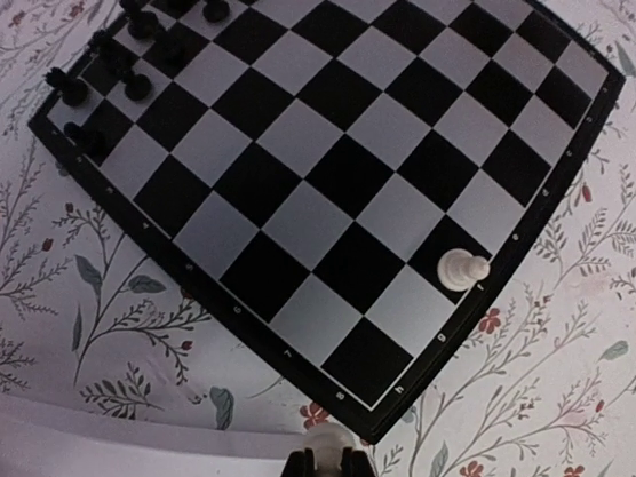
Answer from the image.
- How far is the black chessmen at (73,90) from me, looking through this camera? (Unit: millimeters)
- 181 millimetres.
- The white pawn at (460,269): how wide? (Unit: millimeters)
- 19 millimetres.
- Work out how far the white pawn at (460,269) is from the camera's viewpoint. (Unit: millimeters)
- 169 millimetres.
